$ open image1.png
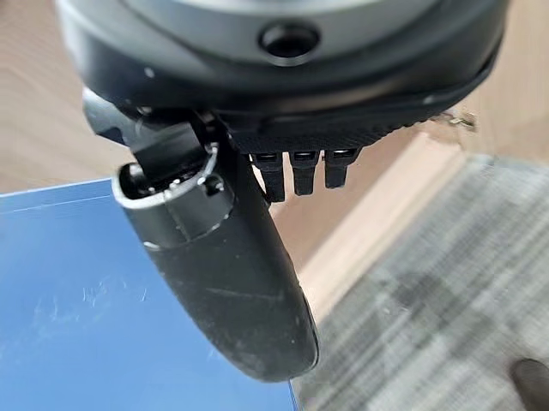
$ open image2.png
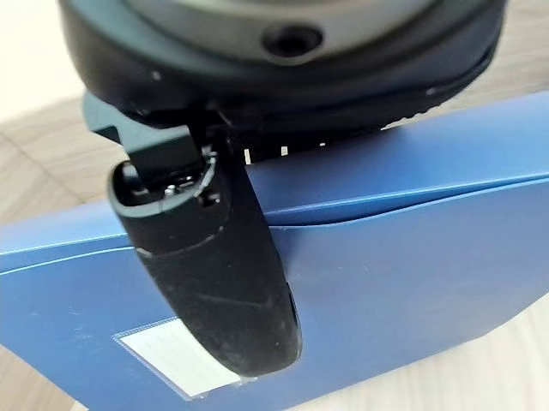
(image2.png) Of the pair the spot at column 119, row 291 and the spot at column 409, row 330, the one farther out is the spot at column 409, row 330.
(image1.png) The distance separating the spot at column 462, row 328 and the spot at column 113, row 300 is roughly 21.0 inches.
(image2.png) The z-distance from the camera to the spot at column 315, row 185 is 3.3 inches.
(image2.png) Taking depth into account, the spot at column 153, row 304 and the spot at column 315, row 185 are 2.9 inches apart.
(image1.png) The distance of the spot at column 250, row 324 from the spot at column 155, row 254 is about 1.3 inches.
